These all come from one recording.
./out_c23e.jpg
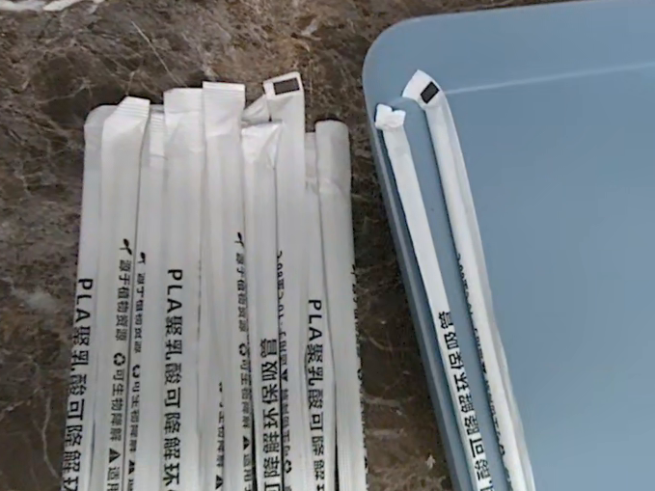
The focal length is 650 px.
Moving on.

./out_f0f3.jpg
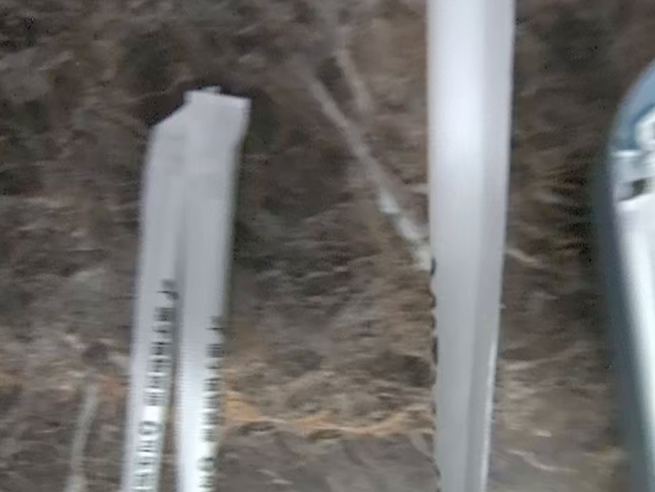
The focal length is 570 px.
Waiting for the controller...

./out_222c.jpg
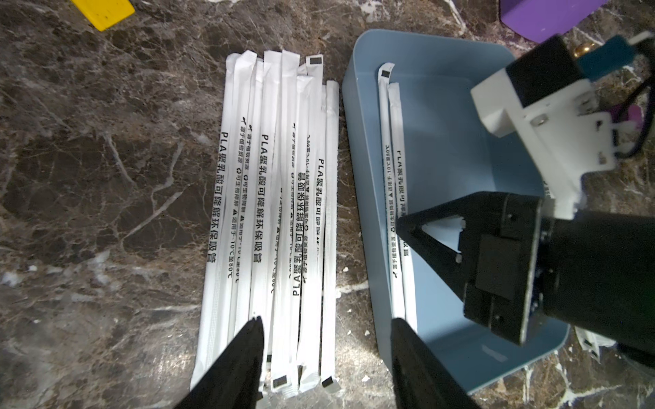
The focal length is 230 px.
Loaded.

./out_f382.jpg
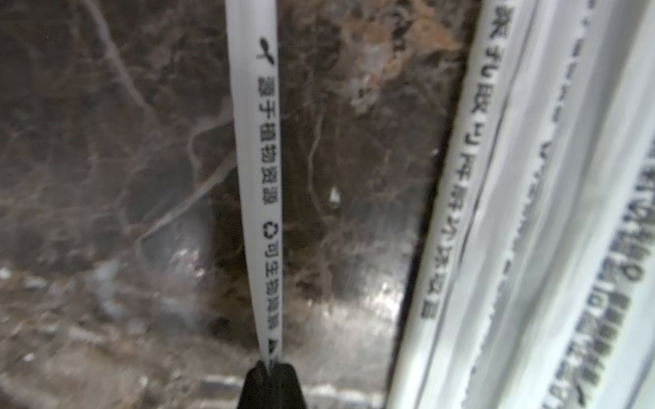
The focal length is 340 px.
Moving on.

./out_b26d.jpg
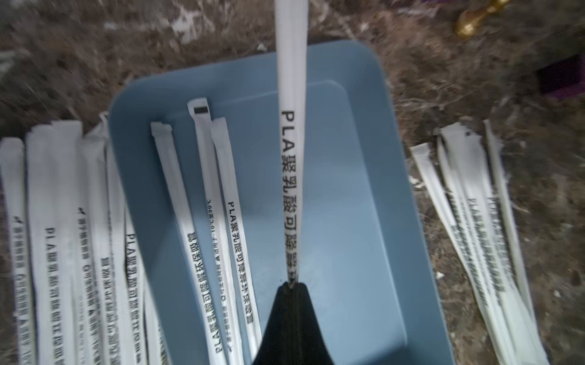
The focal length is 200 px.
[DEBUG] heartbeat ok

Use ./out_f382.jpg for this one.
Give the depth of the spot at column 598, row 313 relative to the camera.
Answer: 10.8 cm
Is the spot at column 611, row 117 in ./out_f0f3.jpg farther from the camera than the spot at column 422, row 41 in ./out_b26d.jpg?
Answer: No
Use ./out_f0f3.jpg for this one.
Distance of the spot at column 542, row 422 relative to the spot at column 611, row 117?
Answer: 8.6 cm
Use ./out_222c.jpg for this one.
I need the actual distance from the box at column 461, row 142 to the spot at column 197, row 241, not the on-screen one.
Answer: 26.5 cm
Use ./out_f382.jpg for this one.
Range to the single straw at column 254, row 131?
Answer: 8.4 cm
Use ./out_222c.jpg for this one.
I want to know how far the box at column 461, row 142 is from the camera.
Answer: 24.4 cm
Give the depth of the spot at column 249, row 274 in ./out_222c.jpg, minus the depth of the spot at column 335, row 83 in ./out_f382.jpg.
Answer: 8.2 cm
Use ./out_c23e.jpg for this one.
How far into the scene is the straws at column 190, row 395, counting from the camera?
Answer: 23.4 cm
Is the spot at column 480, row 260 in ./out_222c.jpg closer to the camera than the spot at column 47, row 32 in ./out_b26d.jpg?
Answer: Yes
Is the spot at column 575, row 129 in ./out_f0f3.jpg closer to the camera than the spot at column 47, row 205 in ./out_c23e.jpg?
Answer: Yes
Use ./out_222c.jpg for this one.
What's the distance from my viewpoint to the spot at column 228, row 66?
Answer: 18.2 cm
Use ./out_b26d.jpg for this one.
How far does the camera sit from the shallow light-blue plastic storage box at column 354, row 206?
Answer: 18.6 cm
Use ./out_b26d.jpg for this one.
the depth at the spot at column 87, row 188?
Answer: 14.8 cm
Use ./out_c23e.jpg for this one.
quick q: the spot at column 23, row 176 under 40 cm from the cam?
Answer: Yes
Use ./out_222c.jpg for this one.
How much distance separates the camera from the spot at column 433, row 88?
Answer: 24.0 cm
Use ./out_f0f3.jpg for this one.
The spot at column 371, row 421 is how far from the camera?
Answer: 16.3 cm
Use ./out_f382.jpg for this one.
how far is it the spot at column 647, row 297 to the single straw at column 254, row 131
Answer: 11.0 cm
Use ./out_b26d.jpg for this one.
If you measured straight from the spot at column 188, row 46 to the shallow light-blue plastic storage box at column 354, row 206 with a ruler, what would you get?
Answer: 19.2 cm
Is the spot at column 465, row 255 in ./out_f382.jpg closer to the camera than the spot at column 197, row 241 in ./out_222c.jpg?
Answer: Yes
